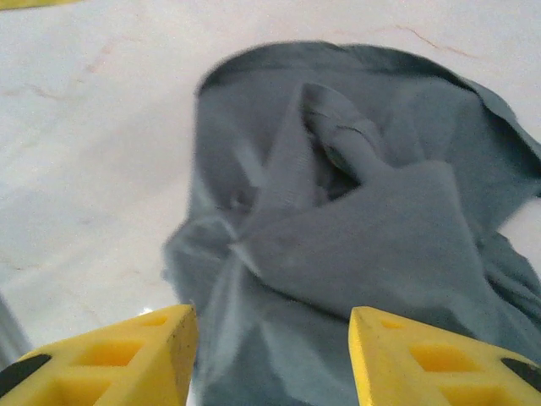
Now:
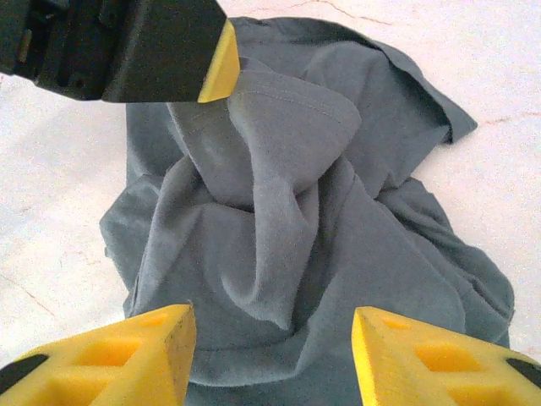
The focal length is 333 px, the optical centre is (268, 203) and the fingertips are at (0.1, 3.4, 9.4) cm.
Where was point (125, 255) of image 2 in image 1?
[186, 284]
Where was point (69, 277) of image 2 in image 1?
[126, 295]
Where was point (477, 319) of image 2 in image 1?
out of view
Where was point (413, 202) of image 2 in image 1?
[503, 265]
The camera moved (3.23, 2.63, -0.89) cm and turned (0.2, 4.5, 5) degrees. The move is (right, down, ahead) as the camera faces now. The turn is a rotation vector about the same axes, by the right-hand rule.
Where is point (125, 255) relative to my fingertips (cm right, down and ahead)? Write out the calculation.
Same point in image 1: (186, 284)
Lens distortion: small
With the camera's turn undone = (186, 284) rotated by (-0.2, -4.5, -5) degrees = (165, 295)
Parallax in x = 165 - 125 = 40 px
Pixels from centre = 165 - 268 = -103 px
Depth = (focal length * move right - pixels from centre * move ahead) / parallax = (333 * 3.23 - (-103) * (-0.89)) / 40 = (1075.59 - 91.67) / 40 = 983.92 / 40 = 24.6 cm
Right of the camera = (x - centre x) * depth / focal length = (125 - 268) * 24.6 / 333 = -10.6 cm
Down from the camera = (y - centre y) * depth / focal length = (255 - 203) * 24.6 / 333 = 3.8 cm
Offset = (right, down, depth) - fingertips = (-10.6, 3.8, 24.6) - (0.1, 3.4, 9.4) = (-10.7, 0.4, 15.2) cm
Between the fingers? no
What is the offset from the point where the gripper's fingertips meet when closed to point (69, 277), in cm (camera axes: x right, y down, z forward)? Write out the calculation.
Same point in image 1: (126, 295)
Lens distortion: small
With the camera's turn undone = (126, 295) rotated by (-0.2, -4.5, -5) degrees = (103, 313)
Parallax in y = 313 - 277 = 36 px
Pixels from centre = 313 - 203 = 110 px
Depth = (focal length * move down - pixels from centre * move ahead) / parallax = (333 * 2.63 - 110 * (-0.89)) / 36 = (875.79 - (-97.9)) / 36 = 973.69 / 36 = 27.0 cm
Right of the camera ≈ -16.3 cm
Down from the camera ≈ 6.1 cm
Offset = (right, down, depth) - fingertips = (-16.3, 6.1, 27.0) - (0.1, 3.4, 9.4) = (-16.4, 2.7, 17.6) cm
Between the fingers? no
